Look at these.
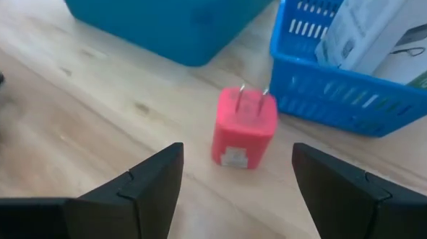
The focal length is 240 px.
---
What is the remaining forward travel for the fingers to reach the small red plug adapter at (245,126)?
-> 20mm.
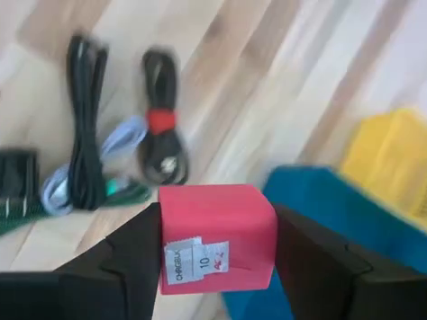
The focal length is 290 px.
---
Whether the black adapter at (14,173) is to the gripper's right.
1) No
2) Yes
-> 1
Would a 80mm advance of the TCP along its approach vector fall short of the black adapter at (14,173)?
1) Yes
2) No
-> 1
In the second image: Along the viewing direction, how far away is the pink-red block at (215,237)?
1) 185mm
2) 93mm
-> 2
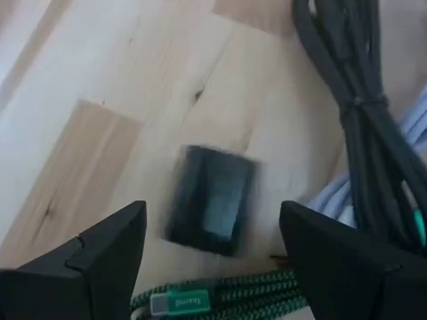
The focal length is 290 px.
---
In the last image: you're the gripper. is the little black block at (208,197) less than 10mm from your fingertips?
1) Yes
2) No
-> 2
